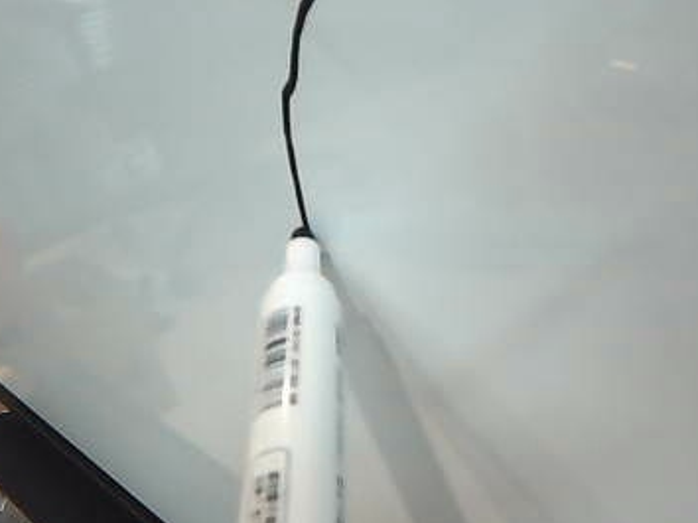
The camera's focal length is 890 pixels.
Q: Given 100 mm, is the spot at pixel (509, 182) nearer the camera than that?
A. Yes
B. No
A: B
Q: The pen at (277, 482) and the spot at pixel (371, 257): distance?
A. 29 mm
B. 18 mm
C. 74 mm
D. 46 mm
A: C
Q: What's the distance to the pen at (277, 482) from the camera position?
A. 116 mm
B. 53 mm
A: A
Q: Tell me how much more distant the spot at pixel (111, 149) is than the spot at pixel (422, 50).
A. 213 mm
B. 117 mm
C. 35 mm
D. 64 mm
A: B
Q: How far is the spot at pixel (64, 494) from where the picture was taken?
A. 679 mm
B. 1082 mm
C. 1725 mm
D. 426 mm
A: D
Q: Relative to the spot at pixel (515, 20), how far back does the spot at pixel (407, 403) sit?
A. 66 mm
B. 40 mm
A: A
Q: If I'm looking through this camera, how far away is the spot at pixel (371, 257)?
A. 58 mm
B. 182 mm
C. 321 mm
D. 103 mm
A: B
